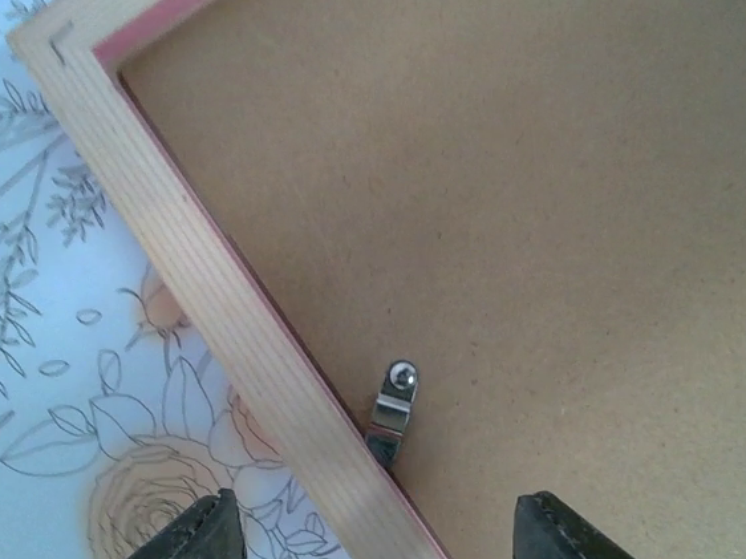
how much left or right till im lined up with the small metal clip -> That's 0.5 centimeters to the right.
In this image, is the brown backing board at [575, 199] less than 6 centimeters from the tips of the fingers? Answer yes or no. -> No
Determine the axial distance between the fingertips and the small metal clip. -> Close to 3.9 centimeters.
how far is the small metal clip off the gripper line vertically in the hand cam -> Looks like 0.3 centimeters up.
